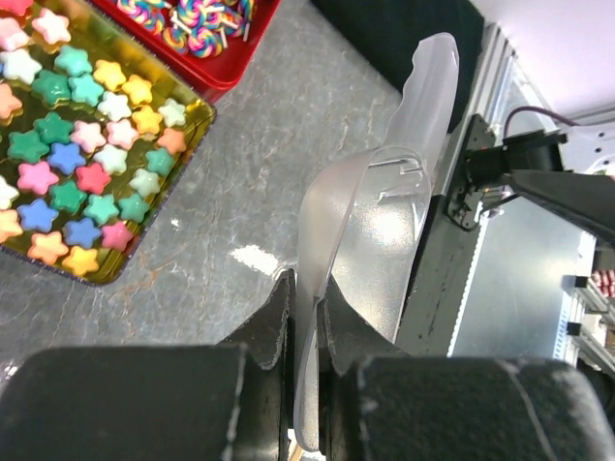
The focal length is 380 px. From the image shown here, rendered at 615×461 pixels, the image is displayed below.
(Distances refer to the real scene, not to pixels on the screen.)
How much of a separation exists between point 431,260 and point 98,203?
1.423ft

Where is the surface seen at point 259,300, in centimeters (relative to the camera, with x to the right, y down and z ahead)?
(-4.9, 7.2, 38.8)

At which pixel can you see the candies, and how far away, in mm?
(75, 143), 286 mm

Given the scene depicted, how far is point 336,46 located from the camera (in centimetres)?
46.6

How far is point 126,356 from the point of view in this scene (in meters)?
0.03

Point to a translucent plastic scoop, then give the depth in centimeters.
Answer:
[370, 221], 17.1 centimeters

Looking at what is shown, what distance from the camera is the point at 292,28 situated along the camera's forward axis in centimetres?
42.8

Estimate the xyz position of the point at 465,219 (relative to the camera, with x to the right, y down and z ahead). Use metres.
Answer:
(0.249, -0.017, 0.593)

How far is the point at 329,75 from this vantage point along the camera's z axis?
0.46 m

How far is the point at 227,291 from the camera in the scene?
36.9 centimetres

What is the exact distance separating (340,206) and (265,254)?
272 millimetres

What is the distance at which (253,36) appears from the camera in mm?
360

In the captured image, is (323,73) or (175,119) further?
(323,73)

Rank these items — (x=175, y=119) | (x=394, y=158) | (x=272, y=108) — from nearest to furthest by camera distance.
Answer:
1. (x=394, y=158)
2. (x=175, y=119)
3. (x=272, y=108)

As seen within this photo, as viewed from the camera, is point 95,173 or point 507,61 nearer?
point 95,173

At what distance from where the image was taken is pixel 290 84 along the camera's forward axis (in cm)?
42.3

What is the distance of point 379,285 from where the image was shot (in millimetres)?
164

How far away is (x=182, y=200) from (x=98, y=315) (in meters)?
0.12

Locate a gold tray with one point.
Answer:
[196,129]

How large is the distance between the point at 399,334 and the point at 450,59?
38.1 centimetres
